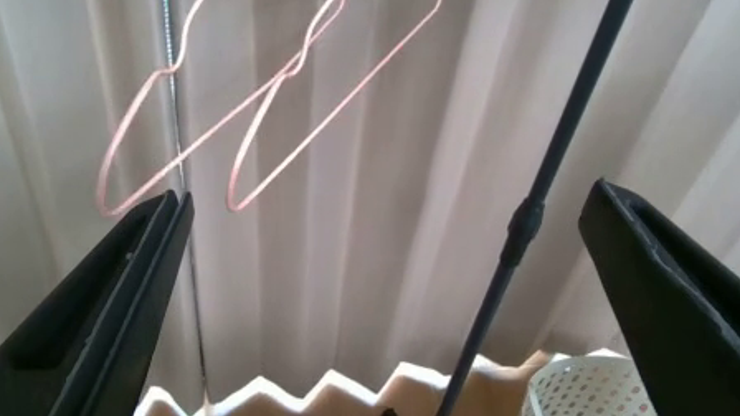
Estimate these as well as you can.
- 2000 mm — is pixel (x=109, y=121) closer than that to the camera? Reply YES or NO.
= YES
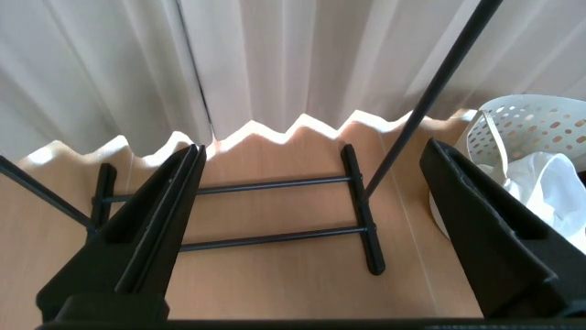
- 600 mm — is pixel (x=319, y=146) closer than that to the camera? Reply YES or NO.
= NO
